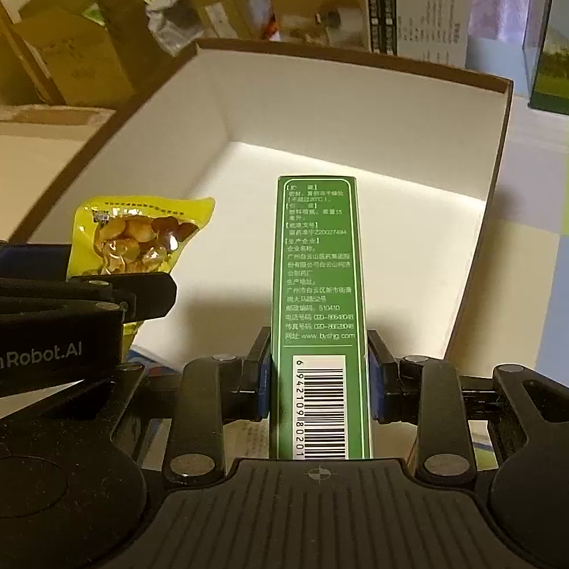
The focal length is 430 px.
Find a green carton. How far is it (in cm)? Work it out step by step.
Location: (319, 299)
Edge pixels: (271, 318), (364, 316)
Size in the image = sqrt((364 - 271)^2 + (318 - 316)^2) = 93 px
Physical size: about 2.7 cm
Distance = focal length * physical size / size in the image = 430 * 2.7 / 93 = 12.5 cm
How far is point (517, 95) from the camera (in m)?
0.376
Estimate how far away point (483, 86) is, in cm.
23.2
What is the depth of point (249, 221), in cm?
33.6
